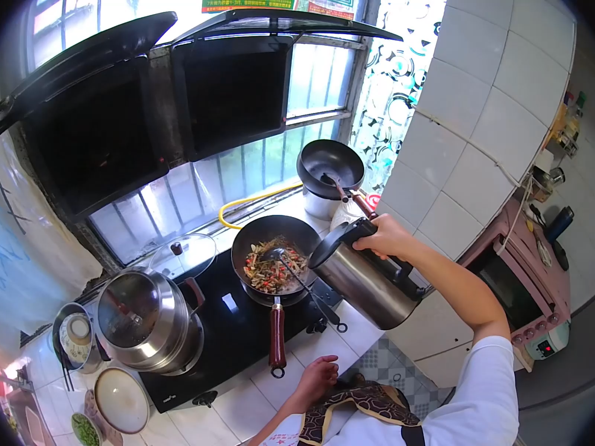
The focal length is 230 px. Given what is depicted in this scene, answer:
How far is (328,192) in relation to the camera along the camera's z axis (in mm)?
837

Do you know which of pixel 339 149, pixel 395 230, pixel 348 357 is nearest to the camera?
pixel 395 230

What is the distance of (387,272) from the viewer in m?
0.431

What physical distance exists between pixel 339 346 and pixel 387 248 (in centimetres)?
40.5

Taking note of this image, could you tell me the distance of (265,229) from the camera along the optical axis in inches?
27.17

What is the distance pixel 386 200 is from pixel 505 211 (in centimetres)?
42.9

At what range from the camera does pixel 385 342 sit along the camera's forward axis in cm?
119.9

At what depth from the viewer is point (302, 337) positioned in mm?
604

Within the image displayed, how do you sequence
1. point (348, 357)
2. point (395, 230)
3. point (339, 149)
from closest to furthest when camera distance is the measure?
1. point (395, 230)
2. point (348, 357)
3. point (339, 149)

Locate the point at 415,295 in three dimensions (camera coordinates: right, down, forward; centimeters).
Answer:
(25.6, 15.6, 43.0)

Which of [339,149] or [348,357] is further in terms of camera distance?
[339,149]

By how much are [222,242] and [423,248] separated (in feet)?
2.274

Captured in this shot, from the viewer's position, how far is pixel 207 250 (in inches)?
31.48

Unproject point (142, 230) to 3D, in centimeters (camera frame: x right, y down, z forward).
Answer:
(-56.1, 2.5, 68.9)

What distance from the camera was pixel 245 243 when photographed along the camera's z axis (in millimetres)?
667

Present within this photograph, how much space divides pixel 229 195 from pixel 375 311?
2.316ft

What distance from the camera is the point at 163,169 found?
537 mm

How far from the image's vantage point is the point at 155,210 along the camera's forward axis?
5.098m

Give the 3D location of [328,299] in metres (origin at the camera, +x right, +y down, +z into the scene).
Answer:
(0.093, 0.225, 0.646)

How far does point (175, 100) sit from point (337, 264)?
52.9cm

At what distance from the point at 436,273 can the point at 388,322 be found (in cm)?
19.9

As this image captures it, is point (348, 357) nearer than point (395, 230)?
No
